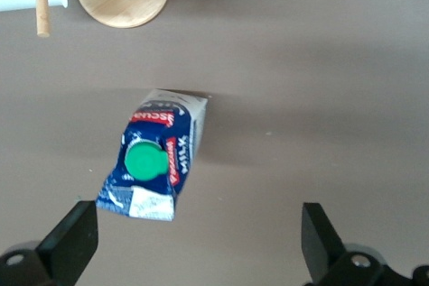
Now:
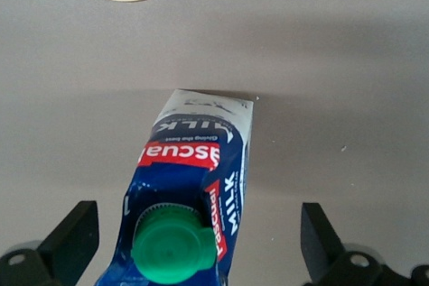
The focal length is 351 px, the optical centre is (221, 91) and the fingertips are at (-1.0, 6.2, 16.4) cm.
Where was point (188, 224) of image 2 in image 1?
[154, 149]
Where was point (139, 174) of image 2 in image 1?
[130, 125]
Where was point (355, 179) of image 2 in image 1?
[277, 155]
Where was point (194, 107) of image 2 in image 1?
[164, 97]
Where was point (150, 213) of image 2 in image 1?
[135, 143]
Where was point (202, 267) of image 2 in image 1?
[160, 172]
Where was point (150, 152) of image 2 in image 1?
[136, 115]
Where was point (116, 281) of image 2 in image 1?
[116, 178]
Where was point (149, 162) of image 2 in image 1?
[135, 120]
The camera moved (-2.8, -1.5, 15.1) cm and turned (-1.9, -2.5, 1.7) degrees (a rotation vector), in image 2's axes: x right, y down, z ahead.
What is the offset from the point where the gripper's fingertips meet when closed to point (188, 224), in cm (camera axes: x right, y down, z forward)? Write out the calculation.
In image 1: (154, 149)
Lens distortion: small
Without the rotation = (154, 149) rotated by (1.9, 2.5, -1.7) degrees = (172, 138)
Disparity in y = 138 − 224 = -86 px
Pixels from centre = 138 − 91 = 47 px
Depth = (focal length × move down − pixels from centre × move ahead) / disparity = (351 × (-1.5) − 47 × 15.1) / (-86) = (-526.5 − 709.7) / (-86) = -1236.2 / (-86) = 14.4 cm
Right of the camera = (x − centre x) × depth / focal length = (188 − 221) × 14.4 / 351 = -1.4 cm
Down from the camera = (y − centre y) × depth / focal length = (224 − 91) × 14.4 / 351 = 5.5 cm
Offset = (right, down, depth) − fingertips = (-1.4, 5.5, 14.4) − (-1.0, 6.2, 16.4) = (-0.4, -0.7, -2.0) cm
If I closed now, would that point be between the fingertips? yes
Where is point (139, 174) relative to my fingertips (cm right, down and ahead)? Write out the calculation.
In image 1: (130, 125)
Lens distortion: small
Without the rotation = (130, 125) rotated by (1.9, 2.5, -1.7) degrees = (147, 115)
Disparity in y = 115 − 174 = -59 px
Pixels from centre = 115 − 91 = 24 px
Depth = (focal length × move down − pixels from centre × move ahead) / disparity = (351 × (-1.5) − 24 × 15.1) / (-59) = (-526.5 − 362.4) / (-59) = -888.9 / (-59) = 15.1 cm
Right of the camera = (x − centre x) × depth / focal length = (139 − 221) × 15.1 / 351 = -3.5 cm
Down from the camera = (y − centre y) × depth / focal length = (174 − 91) × 15.1 / 351 = 3.6 cm
Offset = (right, down, depth) − fingertips = (-3.5, 3.6, 15.1) − (-1.0, 6.2, 16.4) = (-2.5, -2.6, -1.3) cm
If I closed now, would that point be between the fingertips? no
